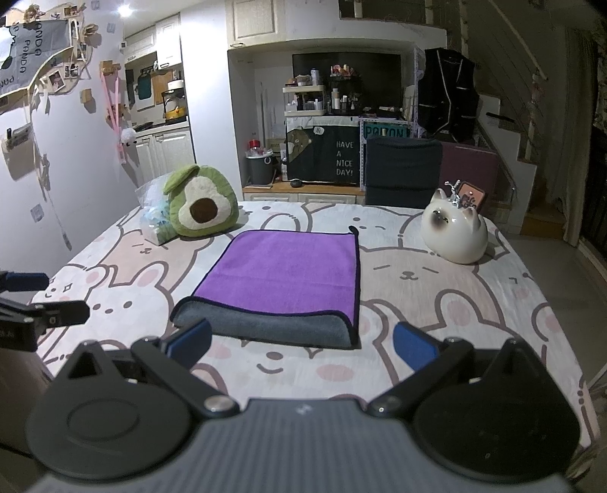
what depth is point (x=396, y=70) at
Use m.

The camera is 1.96 m from point (x=396, y=70).

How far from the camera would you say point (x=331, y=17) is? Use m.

About 1.46 m from the camera.

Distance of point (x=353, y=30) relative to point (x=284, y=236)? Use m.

approx 1.83 m

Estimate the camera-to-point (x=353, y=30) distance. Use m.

I'd estimate 1.50 m.

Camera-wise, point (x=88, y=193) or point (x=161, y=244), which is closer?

Looks like point (x=161, y=244).

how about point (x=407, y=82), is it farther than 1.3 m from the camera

Yes

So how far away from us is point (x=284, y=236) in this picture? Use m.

Roughly 0.65 m from the viewpoint.

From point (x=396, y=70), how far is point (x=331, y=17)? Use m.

Around 0.79 m, point to point.

